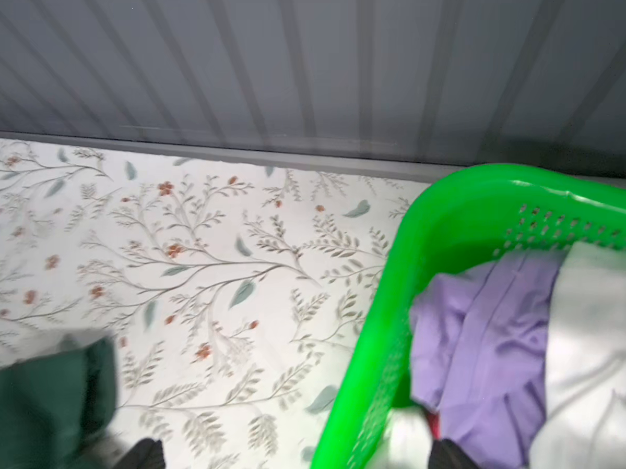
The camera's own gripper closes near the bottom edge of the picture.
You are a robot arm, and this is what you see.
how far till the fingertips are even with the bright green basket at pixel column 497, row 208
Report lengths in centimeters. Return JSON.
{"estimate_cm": 16.6}

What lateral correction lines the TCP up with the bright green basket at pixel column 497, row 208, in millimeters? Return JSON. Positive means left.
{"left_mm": -139}

